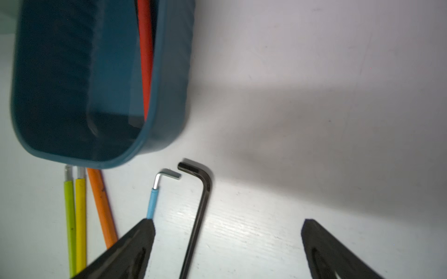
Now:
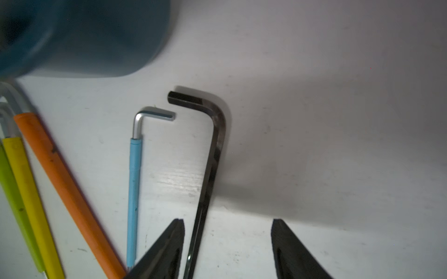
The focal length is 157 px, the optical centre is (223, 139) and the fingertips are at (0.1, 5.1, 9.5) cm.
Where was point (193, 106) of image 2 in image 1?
[193, 173]
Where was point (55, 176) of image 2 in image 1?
[100, 208]
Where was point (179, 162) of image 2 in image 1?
[180, 207]
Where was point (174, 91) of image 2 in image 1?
[181, 162]
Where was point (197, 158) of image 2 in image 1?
[192, 206]
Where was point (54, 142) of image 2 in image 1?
[105, 185]
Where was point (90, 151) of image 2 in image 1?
[125, 193]
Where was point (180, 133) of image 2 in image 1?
[183, 188]
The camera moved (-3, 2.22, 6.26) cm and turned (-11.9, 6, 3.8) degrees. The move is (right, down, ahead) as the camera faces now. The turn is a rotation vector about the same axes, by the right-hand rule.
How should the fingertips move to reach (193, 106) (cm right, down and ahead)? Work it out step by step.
Match in image 1: (193, 173)
Lens distortion: small, but non-square pixels can throw off triangulation
Estimated depth ≈ 10.4 cm
Right of the camera ≈ -2.0 cm
Down from the camera ≈ -2.0 cm
From the fingertips = (right, down, depth) - fingertips = (-2.0, -2.0, 10.4) - (0.1, 5.1, 9.5) = (-2.1, -7.1, 0.9) cm
Between the fingers? no
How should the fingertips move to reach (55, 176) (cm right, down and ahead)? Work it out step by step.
Match in image 1: (100, 208)
Lens distortion: small
With the camera's turn undone = (100, 208) rotated by (11.9, -6, -3.8) degrees = (86, 185)
Disparity in x = 86 - 55 = 31 px
Pixels from centre = 86 - 223 = -137 px
Depth = (focal length · move right - pixels from centre · move ahead) / disparity = (157 · (-3) - (-137) · 6.26) / 31 = (-471 - (-857.62)) / 31 = 386.62 / 31 = 12.5 cm
Right of the camera = (x - centre x) · depth / focal length = (55 - 223) · 12.5 / 157 = -13.4 cm
Down from the camera = (y - centre y) · depth / focal length = (176 - 139) · 12.5 / 157 = 2.9 cm
From the fingertips = (right, down, depth) - fingertips = (-13.4, 2.9, 12.5) - (0.1, 5.1, 9.5) = (-13.5, -2.2, 3.0) cm
Between the fingers? no
